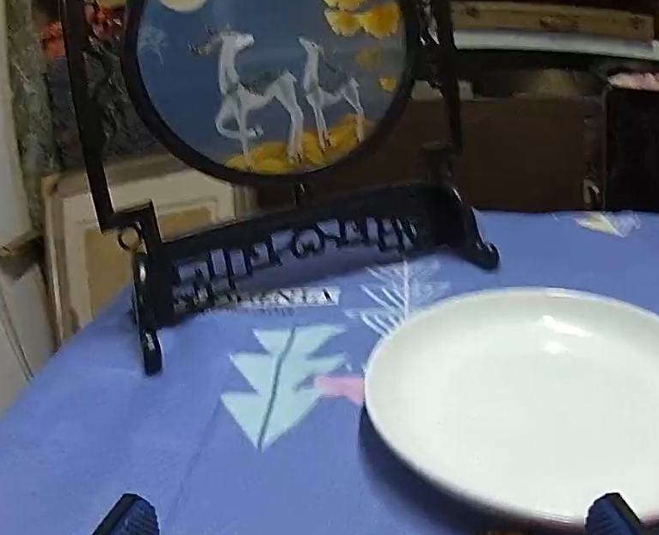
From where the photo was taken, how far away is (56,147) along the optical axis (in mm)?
1492

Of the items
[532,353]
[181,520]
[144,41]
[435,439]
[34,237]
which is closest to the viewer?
[181,520]

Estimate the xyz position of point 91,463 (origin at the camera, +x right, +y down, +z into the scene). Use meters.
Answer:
(-0.172, 0.131, 0.329)

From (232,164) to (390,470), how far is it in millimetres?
331

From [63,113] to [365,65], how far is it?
129.5cm

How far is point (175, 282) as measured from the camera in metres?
0.514

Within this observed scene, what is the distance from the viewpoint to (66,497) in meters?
0.297

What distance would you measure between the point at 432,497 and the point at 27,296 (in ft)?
4.858

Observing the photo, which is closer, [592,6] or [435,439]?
[435,439]

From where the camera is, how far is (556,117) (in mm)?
1179

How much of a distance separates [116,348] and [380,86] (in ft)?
1.249

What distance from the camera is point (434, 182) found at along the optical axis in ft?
1.984

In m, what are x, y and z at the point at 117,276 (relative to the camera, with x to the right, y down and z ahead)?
(-0.588, 0.010, 1.389)

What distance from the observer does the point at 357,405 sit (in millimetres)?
362

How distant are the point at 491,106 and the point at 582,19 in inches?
13.44

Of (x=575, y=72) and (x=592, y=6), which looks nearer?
(x=592, y=6)

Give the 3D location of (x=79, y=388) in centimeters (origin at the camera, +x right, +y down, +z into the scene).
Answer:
(-22.6, 10.0, 42.8)

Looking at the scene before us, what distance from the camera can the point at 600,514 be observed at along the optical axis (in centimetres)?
9.2

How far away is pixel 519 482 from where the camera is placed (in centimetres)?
26.3

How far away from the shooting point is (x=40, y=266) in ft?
4.781

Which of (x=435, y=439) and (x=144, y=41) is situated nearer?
(x=435, y=439)

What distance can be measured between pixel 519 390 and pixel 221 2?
43.0 cm

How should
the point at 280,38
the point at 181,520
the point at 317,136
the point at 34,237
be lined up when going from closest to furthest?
the point at 181,520 < the point at 280,38 < the point at 317,136 < the point at 34,237
